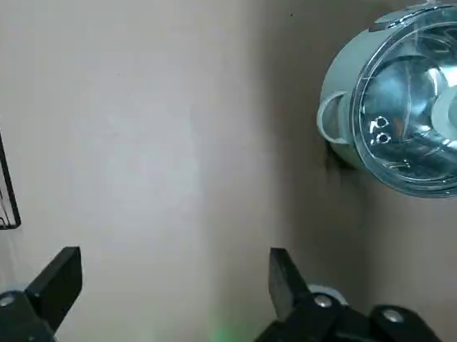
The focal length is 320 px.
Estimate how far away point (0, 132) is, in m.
0.584
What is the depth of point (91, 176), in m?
0.593
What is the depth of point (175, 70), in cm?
54.1
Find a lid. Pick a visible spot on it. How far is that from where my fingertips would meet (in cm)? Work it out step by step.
Where the fingertips would meet: at (177, 252), depth: about 15.6 cm
Lid: at (404, 95), depth: about 49.2 cm
Ahead = object depth - fingertip depth = 49.2 - 15.6 = 33.6 cm
Right of the fingertips: about 33.4 cm
Down from the fingertips: about -13.4 cm
Distance = sqrt(ahead^2 + right^2 + down^2) = sqrt(33.6^2 + 33.4^2 + (-13.4)^2) = 49.2 cm
